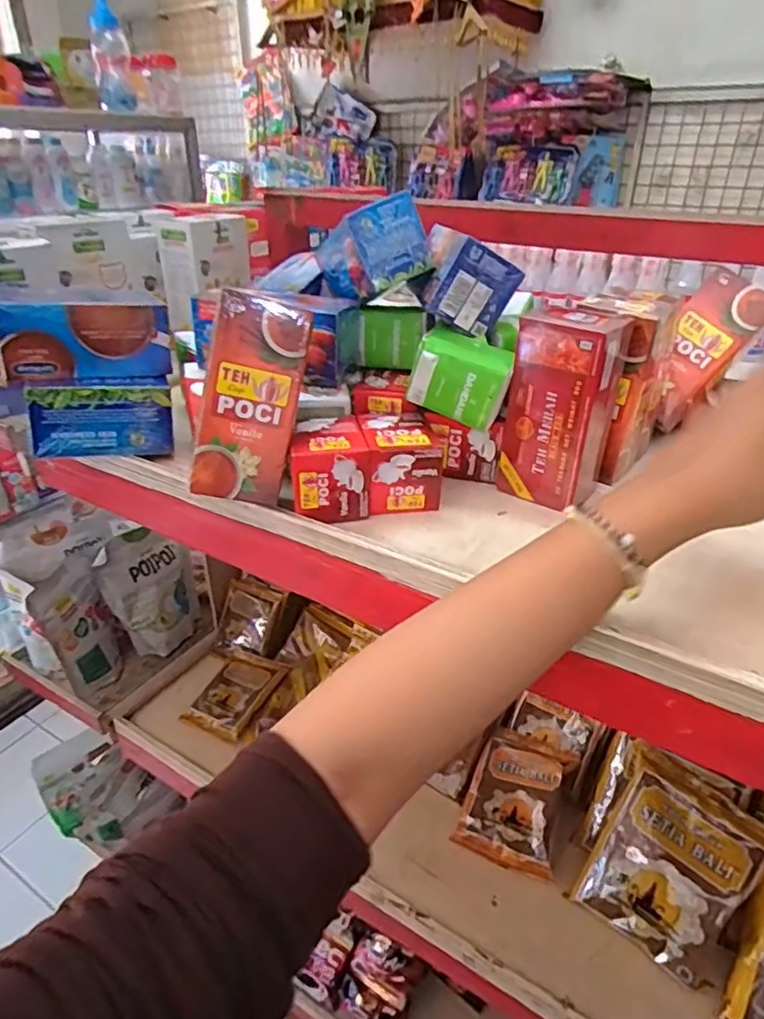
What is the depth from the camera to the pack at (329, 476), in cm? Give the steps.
Opposite edges: (334, 420), (334, 523)
True size across the view ~ 7.8 cm
Size in pixels = 523 - 420 = 103 px
Focal length ~ 610 px
Depth = focal length * true size / size in pixels = 610 * 7.8 / 103 = 46.2 cm
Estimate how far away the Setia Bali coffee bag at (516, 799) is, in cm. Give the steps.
Opposite edges: (538, 750), (497, 865)
True size across the view ~ 13.4 cm
Size in pixels = sqrt((538 - 497)**2 + (865 - 750)**2) = 122 px
Depth = focal length * true size / size in pixels = 610 * 13.4 / 122 = 67.0 cm
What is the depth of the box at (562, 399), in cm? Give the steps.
Opposite edges: (577, 312), (547, 508)
True size across the view ~ 15.1 cm
Size in pixels = sqrt((577 - 547)**2 + (508 - 312)**2) = 198 px
Depth = focal length * true size / size in pixels = 610 * 15.1 / 198 = 46.5 cm
